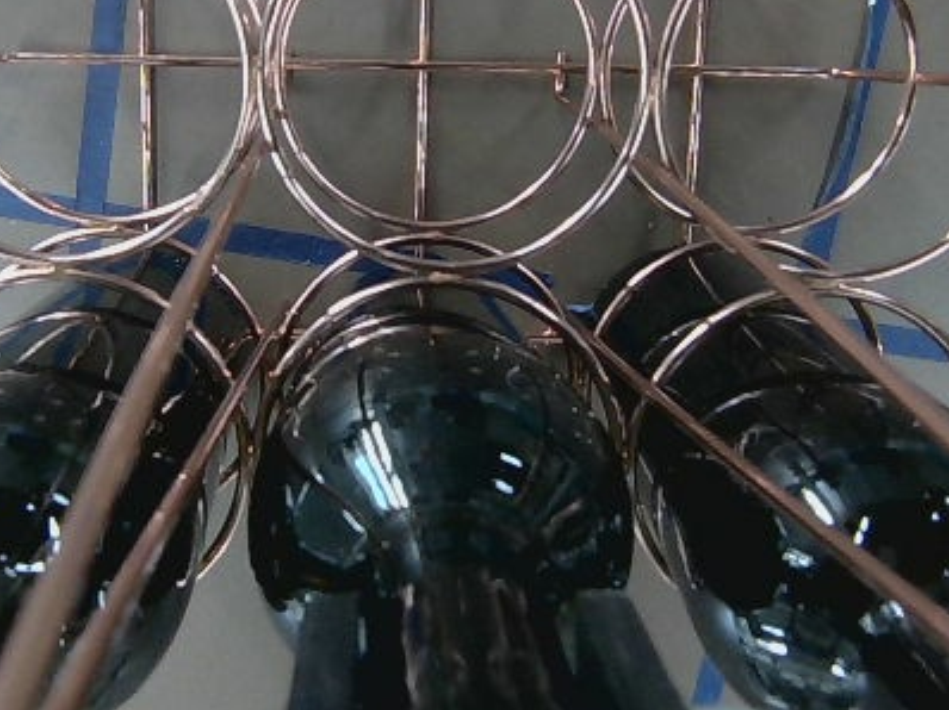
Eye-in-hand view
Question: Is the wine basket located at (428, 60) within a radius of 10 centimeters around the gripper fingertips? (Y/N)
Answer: N.

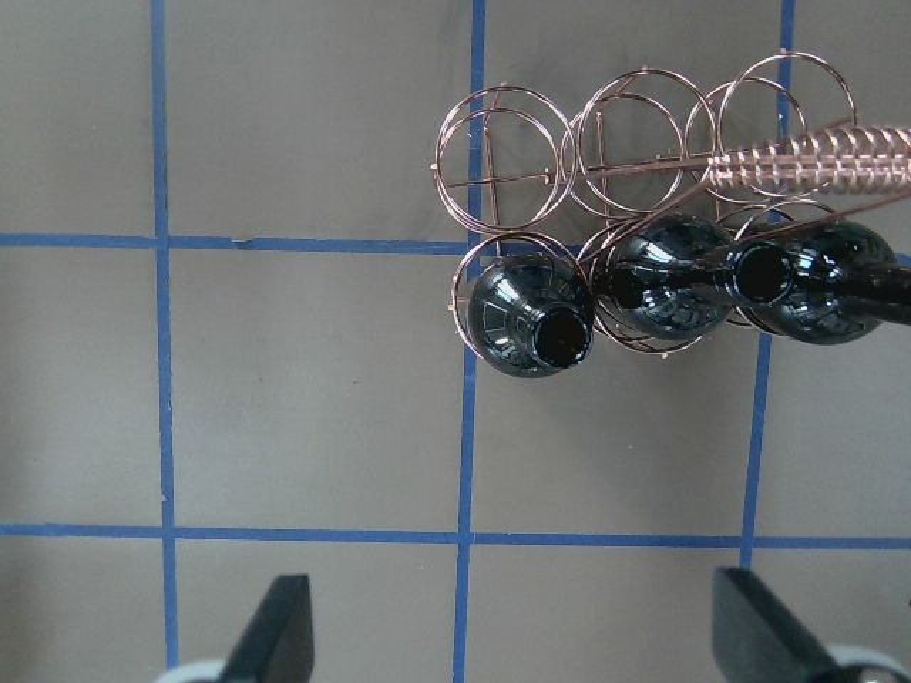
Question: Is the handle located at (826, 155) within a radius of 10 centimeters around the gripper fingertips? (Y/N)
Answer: N.

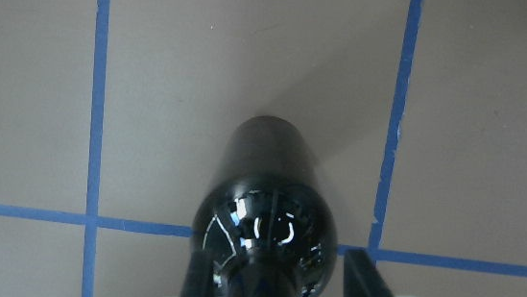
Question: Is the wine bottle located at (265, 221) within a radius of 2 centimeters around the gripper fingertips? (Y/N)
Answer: N.

